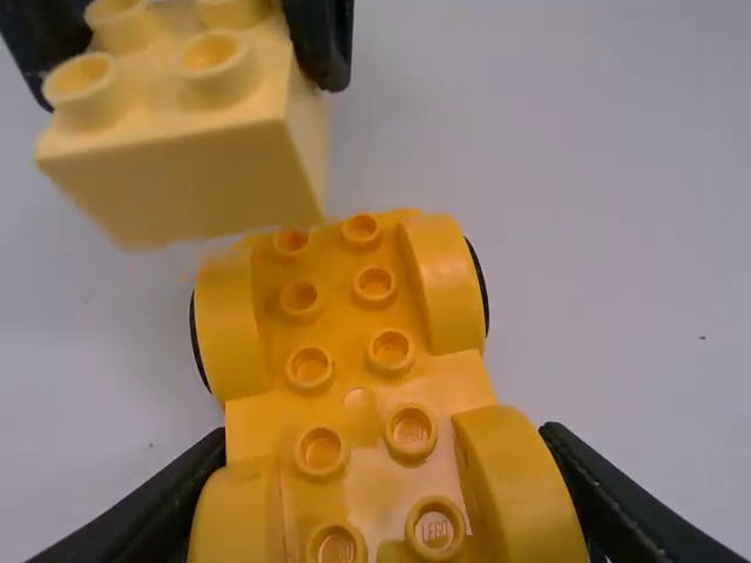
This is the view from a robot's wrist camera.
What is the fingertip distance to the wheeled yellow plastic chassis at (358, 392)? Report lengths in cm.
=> 1.8 centimeters
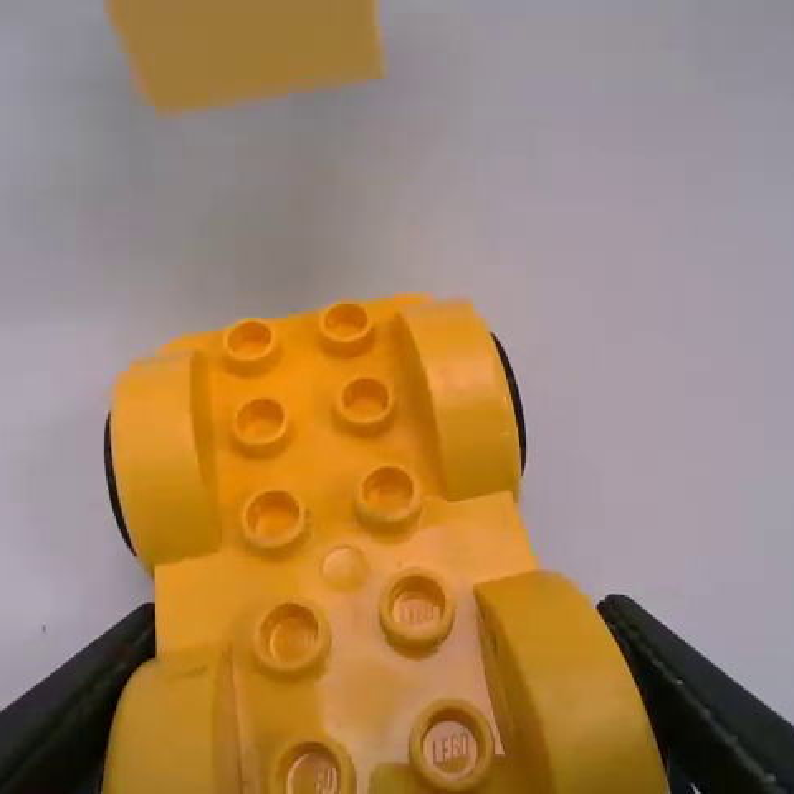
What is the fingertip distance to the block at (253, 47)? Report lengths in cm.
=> 8.3 centimeters
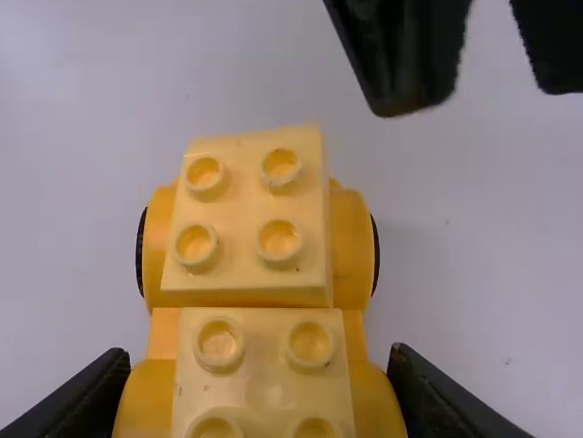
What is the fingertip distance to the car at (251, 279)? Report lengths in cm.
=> 3.0 centimeters
